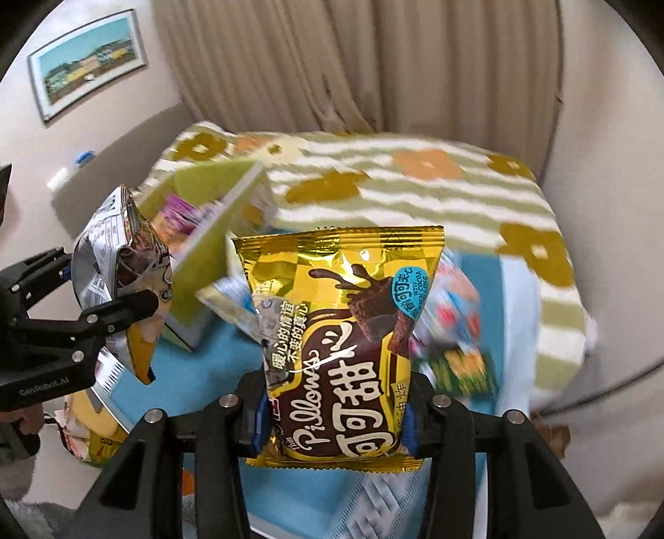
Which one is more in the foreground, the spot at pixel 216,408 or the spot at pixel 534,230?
the spot at pixel 216,408

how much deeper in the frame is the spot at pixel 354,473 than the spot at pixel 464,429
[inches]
5.6in

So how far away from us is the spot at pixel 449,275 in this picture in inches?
9.9in

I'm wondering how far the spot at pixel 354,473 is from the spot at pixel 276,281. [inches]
9.2in

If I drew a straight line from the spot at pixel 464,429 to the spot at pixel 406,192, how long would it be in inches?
32.1in

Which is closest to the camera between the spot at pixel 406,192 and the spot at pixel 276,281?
the spot at pixel 276,281

